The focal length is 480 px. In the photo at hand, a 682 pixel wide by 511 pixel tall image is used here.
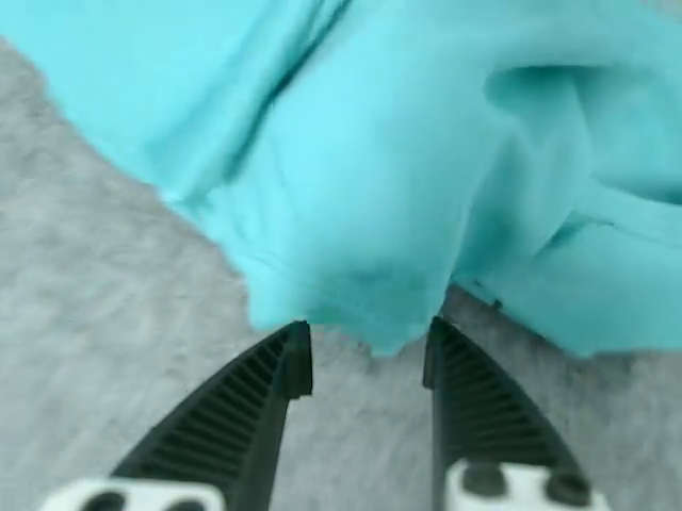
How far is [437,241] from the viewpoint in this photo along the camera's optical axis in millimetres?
118

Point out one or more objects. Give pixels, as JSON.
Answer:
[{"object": "teal shirt", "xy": [426, 159]}]

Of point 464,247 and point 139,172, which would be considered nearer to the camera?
point 464,247

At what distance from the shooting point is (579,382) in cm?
16.4

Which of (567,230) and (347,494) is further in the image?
(347,494)

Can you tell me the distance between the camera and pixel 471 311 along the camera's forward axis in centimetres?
16.2

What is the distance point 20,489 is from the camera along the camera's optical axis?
157mm

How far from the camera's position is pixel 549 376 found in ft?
0.537

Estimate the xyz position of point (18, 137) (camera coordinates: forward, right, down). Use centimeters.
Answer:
(15.5, -10.3, -3.8)

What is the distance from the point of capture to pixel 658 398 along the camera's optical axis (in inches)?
6.51

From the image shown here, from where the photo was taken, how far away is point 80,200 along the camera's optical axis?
156 millimetres

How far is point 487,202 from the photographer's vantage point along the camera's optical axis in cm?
11.9

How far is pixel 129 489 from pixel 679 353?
17.4 cm

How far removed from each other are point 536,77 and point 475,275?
0.173 ft

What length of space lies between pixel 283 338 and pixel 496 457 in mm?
60

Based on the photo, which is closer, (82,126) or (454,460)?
(454,460)

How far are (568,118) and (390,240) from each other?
0.054 metres

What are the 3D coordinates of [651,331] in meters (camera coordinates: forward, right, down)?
(0.141, 0.091, 0.022)
